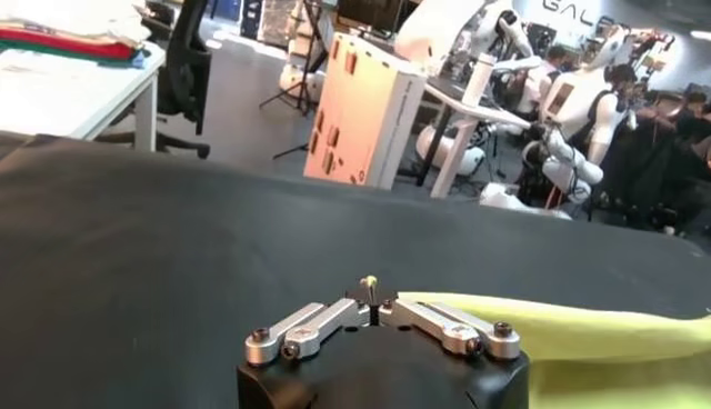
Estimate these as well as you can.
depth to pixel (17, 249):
29 cm.
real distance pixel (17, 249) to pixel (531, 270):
55 cm.
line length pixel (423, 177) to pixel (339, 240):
222 cm.
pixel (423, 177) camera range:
257 cm.
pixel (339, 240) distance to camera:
42 cm.
